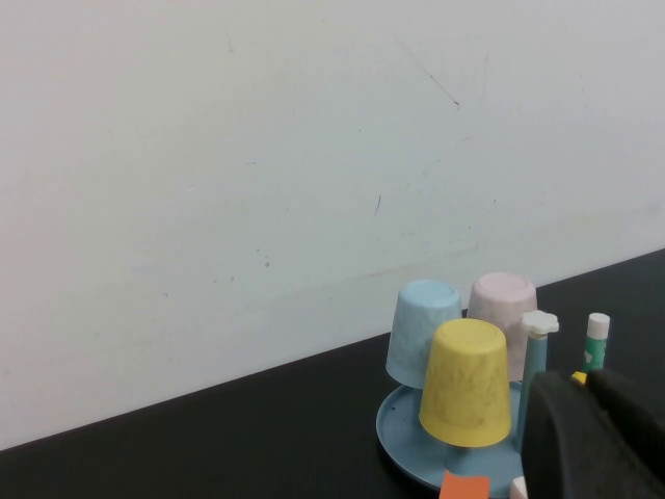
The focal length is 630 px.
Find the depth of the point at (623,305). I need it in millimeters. approx. 852 millimeters
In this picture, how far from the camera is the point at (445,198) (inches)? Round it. approx. 31 inches
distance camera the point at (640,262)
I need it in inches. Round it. approx. 39 inches
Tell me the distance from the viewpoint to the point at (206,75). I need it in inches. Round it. approx. 23 inches
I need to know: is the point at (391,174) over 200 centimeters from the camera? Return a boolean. false
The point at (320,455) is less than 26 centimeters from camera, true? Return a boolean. false
